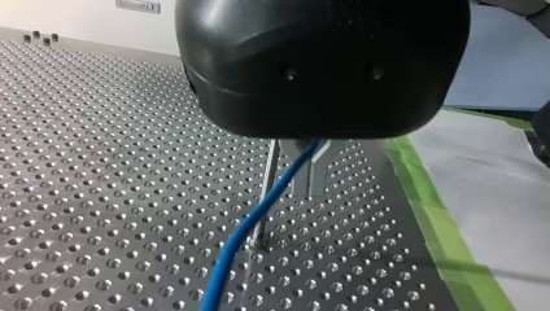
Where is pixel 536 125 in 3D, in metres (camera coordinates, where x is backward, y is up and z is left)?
(-0.735, 0.080, -0.478)

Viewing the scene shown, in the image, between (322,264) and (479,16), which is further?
(479,16)

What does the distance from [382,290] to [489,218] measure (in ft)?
0.660

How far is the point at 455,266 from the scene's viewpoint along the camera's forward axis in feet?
1.114

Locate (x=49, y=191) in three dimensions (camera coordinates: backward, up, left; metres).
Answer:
(-0.328, -0.019, 0.190)

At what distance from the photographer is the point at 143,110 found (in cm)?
48.8

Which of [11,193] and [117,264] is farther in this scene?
[11,193]

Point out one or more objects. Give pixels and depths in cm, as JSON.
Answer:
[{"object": "post", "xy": [271, 166], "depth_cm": 28.3}]

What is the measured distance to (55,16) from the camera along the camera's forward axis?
107.2cm

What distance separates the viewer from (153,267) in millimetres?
278

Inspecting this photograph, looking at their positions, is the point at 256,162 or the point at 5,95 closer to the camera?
the point at 256,162

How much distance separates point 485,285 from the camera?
1.066 feet

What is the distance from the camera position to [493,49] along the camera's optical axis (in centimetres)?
92.4

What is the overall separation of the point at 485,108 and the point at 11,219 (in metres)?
0.776

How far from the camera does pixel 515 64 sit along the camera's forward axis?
2.888ft

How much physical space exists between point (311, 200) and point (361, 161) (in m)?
0.120

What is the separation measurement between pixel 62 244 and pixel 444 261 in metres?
0.304

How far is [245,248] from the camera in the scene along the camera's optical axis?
312 millimetres
